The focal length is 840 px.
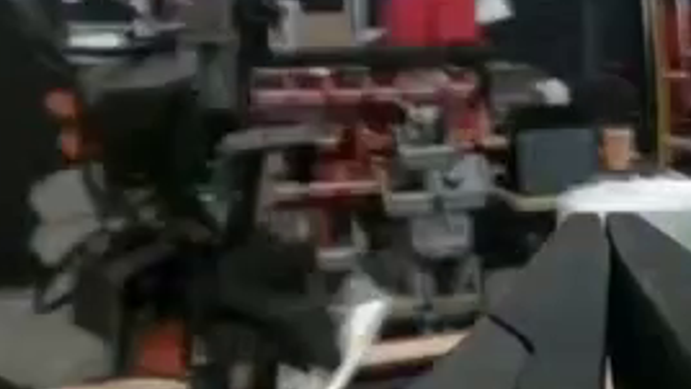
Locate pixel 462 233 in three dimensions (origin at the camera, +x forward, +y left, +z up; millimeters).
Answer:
(2349, -333, -108)

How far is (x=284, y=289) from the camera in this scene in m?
0.479

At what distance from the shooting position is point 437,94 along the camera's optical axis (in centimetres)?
235.8

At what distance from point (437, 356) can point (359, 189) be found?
1.485 metres

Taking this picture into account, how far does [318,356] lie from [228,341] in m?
0.055

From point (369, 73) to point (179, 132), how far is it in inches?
73.32

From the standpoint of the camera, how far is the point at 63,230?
9.091ft

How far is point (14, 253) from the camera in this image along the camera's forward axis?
4016 mm

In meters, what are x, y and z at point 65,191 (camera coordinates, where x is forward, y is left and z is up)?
(2.776, 0.826, 0.019)

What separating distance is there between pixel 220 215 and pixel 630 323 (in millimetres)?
404

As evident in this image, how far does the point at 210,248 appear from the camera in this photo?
0.479m

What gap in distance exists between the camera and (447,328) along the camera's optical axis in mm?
2377

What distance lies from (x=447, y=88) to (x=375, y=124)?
22.9 centimetres

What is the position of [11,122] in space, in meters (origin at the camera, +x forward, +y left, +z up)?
(3.971, 1.413, 0.330)

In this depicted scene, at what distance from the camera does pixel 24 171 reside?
3972 mm

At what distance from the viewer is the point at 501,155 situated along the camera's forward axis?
96.63 inches

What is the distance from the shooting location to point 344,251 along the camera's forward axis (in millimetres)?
2362
